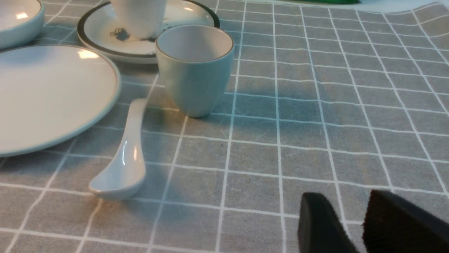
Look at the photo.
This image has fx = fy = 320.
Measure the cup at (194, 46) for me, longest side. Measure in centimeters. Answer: 9.5cm
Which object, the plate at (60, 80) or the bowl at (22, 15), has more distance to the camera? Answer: The bowl
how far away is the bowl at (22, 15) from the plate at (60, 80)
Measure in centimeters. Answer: 20.9cm
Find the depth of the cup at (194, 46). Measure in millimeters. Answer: 334mm
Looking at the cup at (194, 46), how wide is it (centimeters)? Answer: 6.8cm
